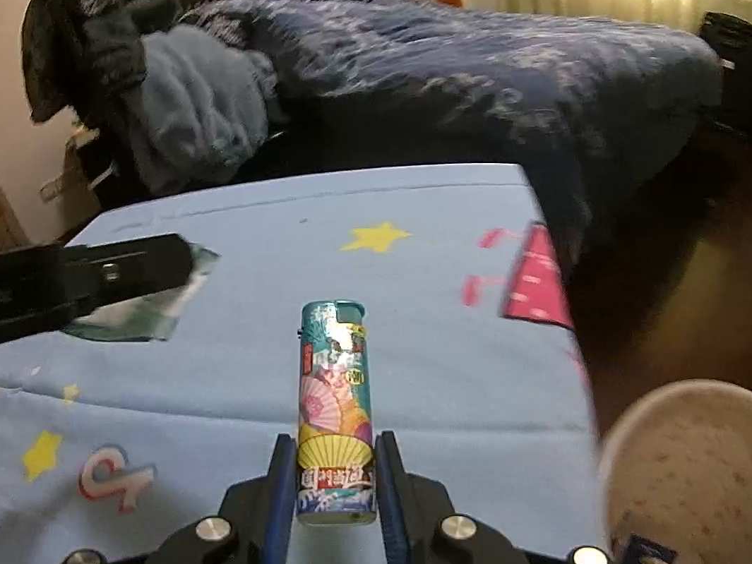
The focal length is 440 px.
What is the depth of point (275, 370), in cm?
24.2
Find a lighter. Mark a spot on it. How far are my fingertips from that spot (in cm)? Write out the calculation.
Where the fingertips would meet: at (341, 457), depth ≈ 12.9 cm
Lighter: at (334, 413), depth ≈ 11.7 cm
Forward = object depth − fingertip depth = 11.7 − 12.9 = -1.2 cm
Right of the fingertips ≈ -0.2 cm
Down from the fingertips ≈ -1.6 cm
Distance = √(forward² + right² + down²) = √((-1.2)² + (-0.2)² + (-1.6)²) = 2.0 cm
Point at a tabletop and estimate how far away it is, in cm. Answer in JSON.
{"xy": [408, 319], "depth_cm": 25.0}
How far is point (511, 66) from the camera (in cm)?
51.1
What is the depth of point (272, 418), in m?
0.217
